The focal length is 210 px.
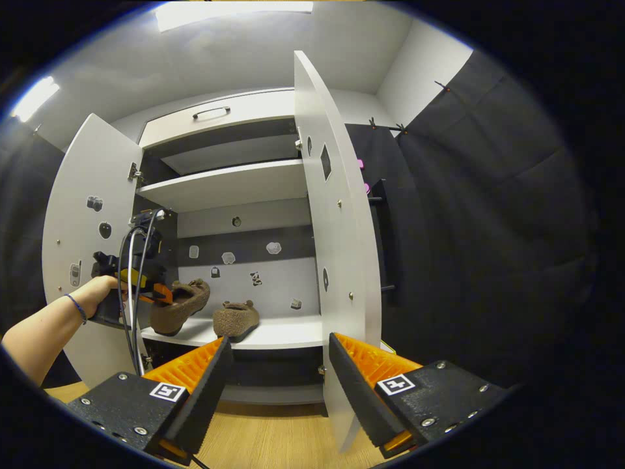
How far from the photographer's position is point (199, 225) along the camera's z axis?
0.733 m

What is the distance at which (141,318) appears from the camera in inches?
15.69

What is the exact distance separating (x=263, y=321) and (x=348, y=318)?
0.485m

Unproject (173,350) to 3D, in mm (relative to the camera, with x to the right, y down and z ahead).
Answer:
(-447, 451, 483)

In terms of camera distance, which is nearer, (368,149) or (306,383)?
(306,383)

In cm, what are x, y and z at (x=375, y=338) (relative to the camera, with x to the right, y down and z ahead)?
(6.2, 10.6, 16.5)

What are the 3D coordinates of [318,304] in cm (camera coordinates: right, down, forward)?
(2.7, 28.5, 71.6)

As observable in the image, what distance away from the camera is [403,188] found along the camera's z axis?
3.515 feet

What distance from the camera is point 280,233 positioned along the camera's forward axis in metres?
0.759

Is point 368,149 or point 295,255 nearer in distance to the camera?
point 295,255

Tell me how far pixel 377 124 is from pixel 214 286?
1516mm

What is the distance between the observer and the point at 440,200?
3.075ft

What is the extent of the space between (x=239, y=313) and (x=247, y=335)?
8.1 cm

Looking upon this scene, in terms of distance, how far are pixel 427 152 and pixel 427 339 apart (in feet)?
3.803

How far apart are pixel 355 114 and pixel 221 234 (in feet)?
6.190

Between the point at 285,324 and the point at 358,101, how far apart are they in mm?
2439

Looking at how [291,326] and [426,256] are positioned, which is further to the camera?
[426,256]

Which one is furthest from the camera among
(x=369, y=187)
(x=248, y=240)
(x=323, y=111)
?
(x=369, y=187)

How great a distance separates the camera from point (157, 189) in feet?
1.582

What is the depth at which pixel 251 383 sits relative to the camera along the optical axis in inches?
16.35

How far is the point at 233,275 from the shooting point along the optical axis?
27.95 inches

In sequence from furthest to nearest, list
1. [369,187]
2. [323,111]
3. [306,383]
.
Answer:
1. [369,187]
2. [306,383]
3. [323,111]

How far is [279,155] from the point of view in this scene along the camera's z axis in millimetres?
764
